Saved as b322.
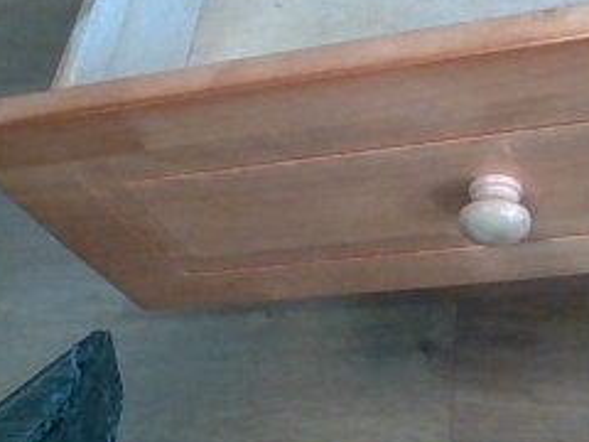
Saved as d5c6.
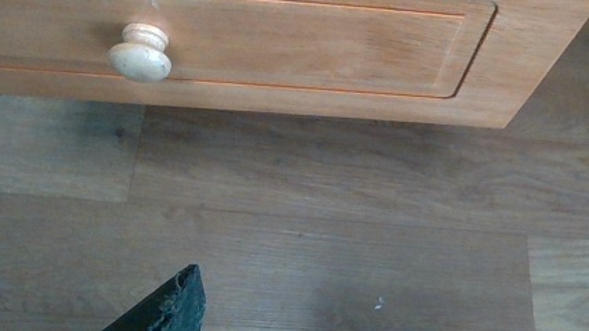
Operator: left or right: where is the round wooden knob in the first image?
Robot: right
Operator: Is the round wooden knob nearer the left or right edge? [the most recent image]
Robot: left
